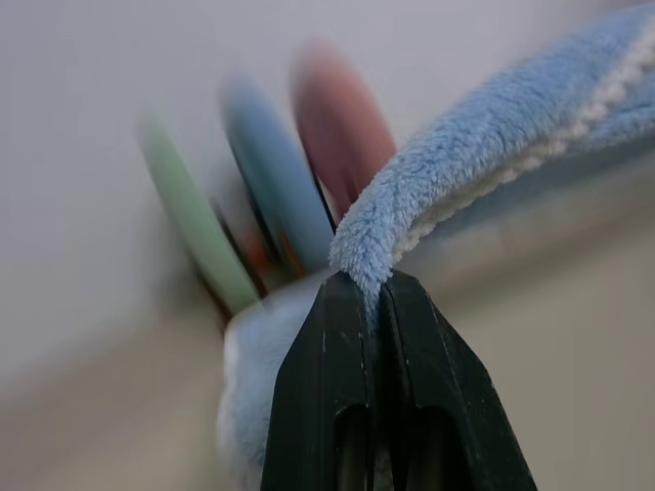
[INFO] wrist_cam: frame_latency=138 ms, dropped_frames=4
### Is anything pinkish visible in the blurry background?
Yes, one of the blurry upright objects in the background is pinkish.

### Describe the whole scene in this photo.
A black gripper is pinching a fluffy light blue cloth with pale stitched edging. Behind it, blurry green, blue and pinkish elongated objects stand at a slant against a pale wall, above a beige surface.

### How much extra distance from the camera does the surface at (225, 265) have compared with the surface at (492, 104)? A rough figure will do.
22 cm

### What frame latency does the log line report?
138 ms

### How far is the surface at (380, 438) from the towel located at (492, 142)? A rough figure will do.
7 cm

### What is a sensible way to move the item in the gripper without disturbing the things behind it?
Keep a firm pinch on the cloth and lift it slowly clear of the upright objects, so it doesn't snag or knock them.

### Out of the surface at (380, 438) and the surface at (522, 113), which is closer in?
the surface at (380, 438)

